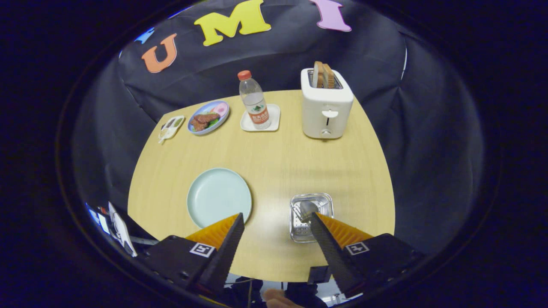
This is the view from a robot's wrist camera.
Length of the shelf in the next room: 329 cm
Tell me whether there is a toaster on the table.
Yes, there is a toaster on the table.
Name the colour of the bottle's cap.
The bottle's cap is red.
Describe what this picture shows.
A wide-angle view from above a gripper shows a light wooden table with a toaster holding bread, a bottle on a small tray, plates and a foil container, with colourful letters on the dark backdrop behind it.
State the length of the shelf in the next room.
329 cm
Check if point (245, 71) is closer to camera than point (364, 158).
yes
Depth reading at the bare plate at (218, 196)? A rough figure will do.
roughly 34 cm
